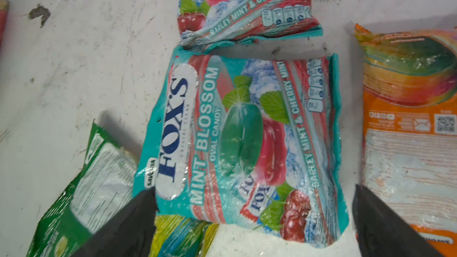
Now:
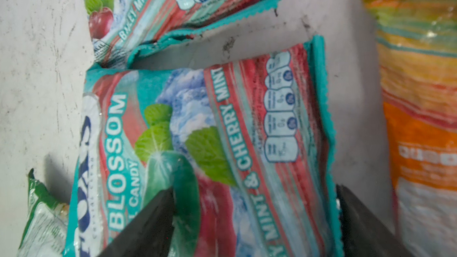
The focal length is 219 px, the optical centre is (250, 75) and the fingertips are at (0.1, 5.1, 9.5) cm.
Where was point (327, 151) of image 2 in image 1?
[335, 112]
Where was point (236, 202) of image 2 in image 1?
[287, 132]
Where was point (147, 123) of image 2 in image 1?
[234, 85]
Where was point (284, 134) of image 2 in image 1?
[317, 98]
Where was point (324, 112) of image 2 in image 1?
[337, 91]
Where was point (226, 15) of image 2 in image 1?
[288, 34]
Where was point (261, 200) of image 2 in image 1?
[303, 130]
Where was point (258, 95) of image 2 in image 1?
[304, 77]
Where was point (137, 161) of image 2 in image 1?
[221, 108]
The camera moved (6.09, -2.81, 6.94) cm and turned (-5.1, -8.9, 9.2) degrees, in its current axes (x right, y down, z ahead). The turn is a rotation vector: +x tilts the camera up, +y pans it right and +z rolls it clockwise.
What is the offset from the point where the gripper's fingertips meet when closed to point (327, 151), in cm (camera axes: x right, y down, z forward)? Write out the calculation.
Match in image 1: (335, 112)
Lens distortion: small
With the camera's turn undone = (335, 112) rotated by (5.1, 8.9, -9.2) degrees = (380, 77)
Disparity in y = 77 - 151 = -74 px
Pixels from centre = 77 - 75 = 2 px
Depth = (focal length * move down - pixels from centre * move ahead) / disparity = (219 * (-2.81) - 2 * 6.94) / (-74) = (-615.39 - 13.88) / (-74) = -629.27 / (-74) = 8.5 cm
Right of the camera ≈ 3.0 cm
Down from the camera ≈ 2.8 cm
Offset = (right, down, depth) - fingertips = (3.0, 2.8, 8.5) - (0.1, 5.1, 9.5) = (2.9, -2.3, -1.0) cm
Would the fingertips close on that exact spot? no
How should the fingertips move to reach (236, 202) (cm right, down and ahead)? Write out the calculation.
Match in image 1: (287, 132)
Lens distortion: small
With the camera's turn undone = (287, 132) rotated by (5.1, 8.9, -9.2) degrees = (330, 104)
Disparity in y = 104 - 202 = -98 px
Pixels from centre = 104 - 75 = 29 px
Depth = (focal length * move down - pixels from centre * move ahead) / disparity = (219 * (-2.81) - 29 * 6.94) / (-98) = (-615.39 - 201.26) / (-98) = -816.65 / (-98) = 8.3 cm
Right of the camera ≈ -0.5 cm
Down from the camera ≈ 4.5 cm
Offset = (right, down, depth) - fingertips = (-0.5, 4.5, 8.3) - (0.1, 5.1, 9.5) = (-0.6, -0.6, -1.2) cm
Would the fingertips close on that exact spot? maybe
